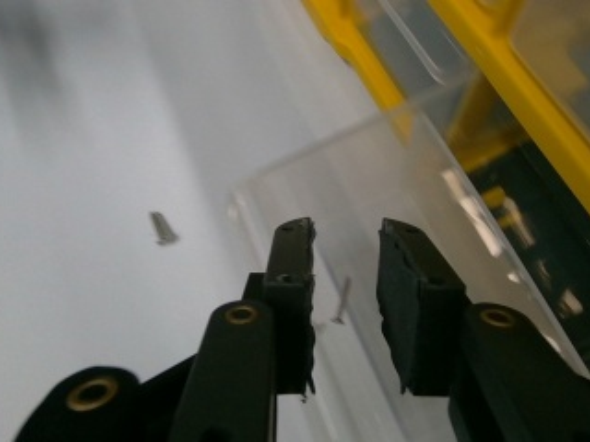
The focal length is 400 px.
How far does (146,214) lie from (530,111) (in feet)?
0.735

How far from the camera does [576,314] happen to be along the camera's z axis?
0.647 ft

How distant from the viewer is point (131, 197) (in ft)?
0.890

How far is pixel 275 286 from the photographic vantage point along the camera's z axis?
0.248 ft

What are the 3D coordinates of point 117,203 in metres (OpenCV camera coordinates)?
(-0.119, -0.012, 0.272)

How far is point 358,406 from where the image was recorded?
0.208 m

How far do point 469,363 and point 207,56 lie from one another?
0.294m

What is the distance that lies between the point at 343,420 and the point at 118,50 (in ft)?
1.014

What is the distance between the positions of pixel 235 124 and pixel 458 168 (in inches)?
6.92

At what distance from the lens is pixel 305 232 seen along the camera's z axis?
94 mm

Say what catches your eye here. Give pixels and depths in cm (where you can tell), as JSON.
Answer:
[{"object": "small screw", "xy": [342, 299], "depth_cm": 22.7}, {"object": "drawer", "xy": [432, 185]}]

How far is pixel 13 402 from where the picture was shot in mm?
239

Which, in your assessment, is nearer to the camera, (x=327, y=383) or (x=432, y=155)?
(x=432, y=155)

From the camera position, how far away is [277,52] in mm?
292

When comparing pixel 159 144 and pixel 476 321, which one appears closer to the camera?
pixel 476 321

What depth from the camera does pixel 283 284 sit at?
75 mm

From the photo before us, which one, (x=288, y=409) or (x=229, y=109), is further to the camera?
(x=229, y=109)

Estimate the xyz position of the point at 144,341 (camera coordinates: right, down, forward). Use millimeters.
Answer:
(-88, 71, 238)
